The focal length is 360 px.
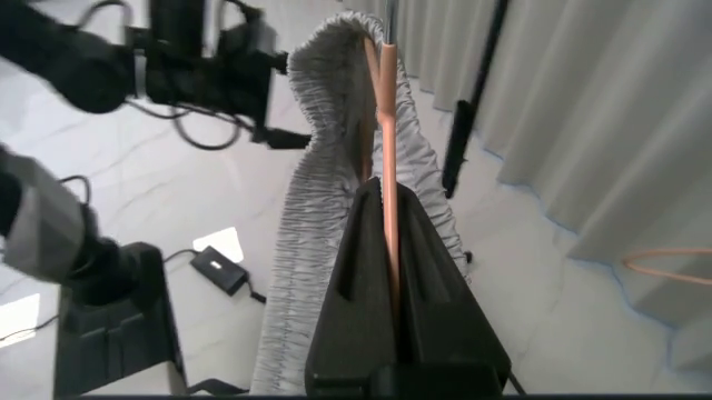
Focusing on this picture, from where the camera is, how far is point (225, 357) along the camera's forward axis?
1099 mm

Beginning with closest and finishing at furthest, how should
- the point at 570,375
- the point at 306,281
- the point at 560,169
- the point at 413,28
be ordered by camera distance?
the point at 306,281, the point at 570,375, the point at 560,169, the point at 413,28

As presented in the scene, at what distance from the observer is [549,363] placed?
3.508 feet

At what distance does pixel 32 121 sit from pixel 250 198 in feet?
4.100

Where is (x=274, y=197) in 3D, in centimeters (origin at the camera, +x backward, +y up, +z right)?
(-149.7, 0.5, -32.9)

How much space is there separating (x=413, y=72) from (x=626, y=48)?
1.092m

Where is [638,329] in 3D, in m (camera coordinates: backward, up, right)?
(-1.129, -0.420, 0.907)

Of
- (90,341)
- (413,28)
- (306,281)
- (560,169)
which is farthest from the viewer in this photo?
(413,28)

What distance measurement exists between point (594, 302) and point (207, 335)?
4.186ft

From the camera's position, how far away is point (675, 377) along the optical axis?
1.043 m

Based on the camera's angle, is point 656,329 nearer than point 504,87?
Yes

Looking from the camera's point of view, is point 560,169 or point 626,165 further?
point 560,169

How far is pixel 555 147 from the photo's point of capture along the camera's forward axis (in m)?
1.319

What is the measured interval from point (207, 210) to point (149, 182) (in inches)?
12.66

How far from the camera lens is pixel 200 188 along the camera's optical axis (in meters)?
1.521

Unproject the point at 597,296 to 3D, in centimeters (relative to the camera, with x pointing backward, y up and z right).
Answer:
(-120.2, -33.2, 82.7)

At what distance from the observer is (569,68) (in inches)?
44.76

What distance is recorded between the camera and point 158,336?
1.682 ft

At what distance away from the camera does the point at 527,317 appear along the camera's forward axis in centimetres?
116.0

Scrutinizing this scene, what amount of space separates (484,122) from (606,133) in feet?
1.909

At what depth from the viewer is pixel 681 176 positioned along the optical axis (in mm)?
938

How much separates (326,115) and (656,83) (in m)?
1.111

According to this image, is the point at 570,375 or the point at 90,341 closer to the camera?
the point at 90,341
